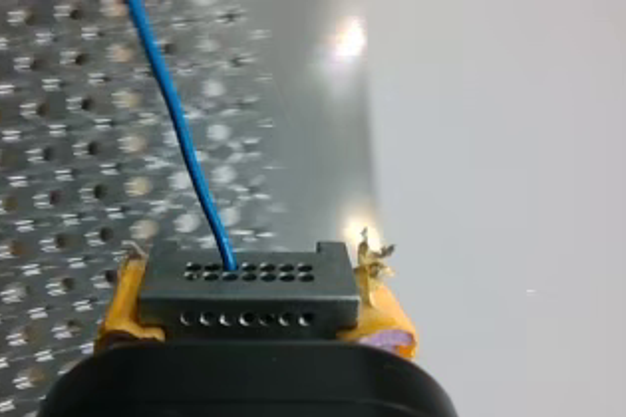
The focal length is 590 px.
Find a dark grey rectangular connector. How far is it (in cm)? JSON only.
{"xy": [287, 298], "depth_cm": 11.5}
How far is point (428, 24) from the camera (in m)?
0.29
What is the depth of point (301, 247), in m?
0.29
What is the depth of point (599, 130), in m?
0.30
